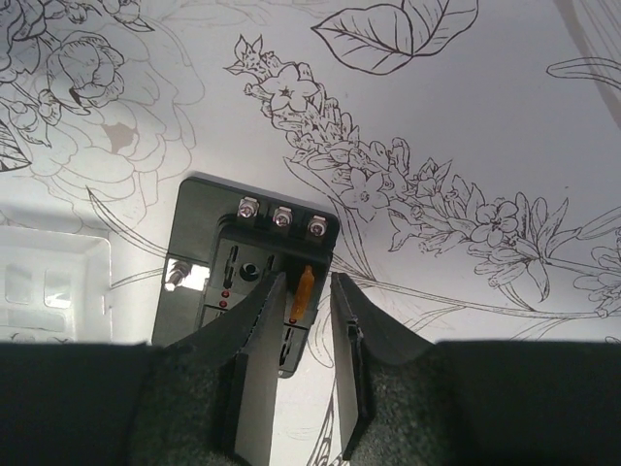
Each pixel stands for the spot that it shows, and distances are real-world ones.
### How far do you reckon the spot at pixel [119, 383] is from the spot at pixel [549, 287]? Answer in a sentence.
The spot at pixel [119, 383] and the spot at pixel [549, 287] sit about 19.9 centimeters from each other.

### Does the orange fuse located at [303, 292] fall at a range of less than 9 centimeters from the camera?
no

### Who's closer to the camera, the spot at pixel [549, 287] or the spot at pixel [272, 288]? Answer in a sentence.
The spot at pixel [549, 287] and the spot at pixel [272, 288] differ in depth, and the closer of them is the spot at pixel [272, 288].

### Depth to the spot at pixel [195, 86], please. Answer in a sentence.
From the viewpoint of this photo, the spot at pixel [195, 86] is 15.3 centimeters away.

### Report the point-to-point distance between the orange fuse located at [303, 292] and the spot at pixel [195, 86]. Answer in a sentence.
A straight line from the orange fuse located at [303, 292] to the spot at pixel [195, 86] would be 9.4 centimeters long.

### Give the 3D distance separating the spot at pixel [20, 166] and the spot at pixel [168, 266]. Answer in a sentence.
The distance separating the spot at pixel [20, 166] and the spot at pixel [168, 266] is roughly 7.4 centimeters.

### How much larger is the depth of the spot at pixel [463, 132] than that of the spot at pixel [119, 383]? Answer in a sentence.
The depth gap between the spot at pixel [119, 383] and the farther spot at pixel [463, 132] is 12.8 centimeters.

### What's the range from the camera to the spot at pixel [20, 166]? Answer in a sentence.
The depth of the spot at pixel [20, 166] is 16.0 centimeters.

